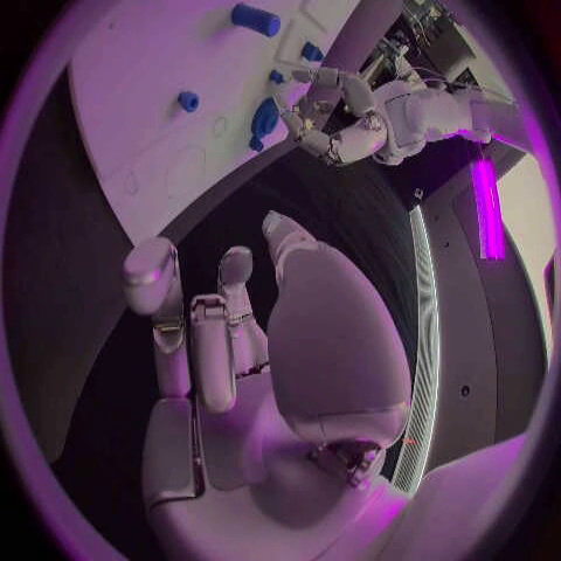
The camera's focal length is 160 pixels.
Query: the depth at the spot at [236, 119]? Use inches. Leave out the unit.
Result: 6.6
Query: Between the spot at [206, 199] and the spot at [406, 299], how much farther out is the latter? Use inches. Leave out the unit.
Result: 41.4
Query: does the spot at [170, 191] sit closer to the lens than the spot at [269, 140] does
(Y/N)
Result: Y.
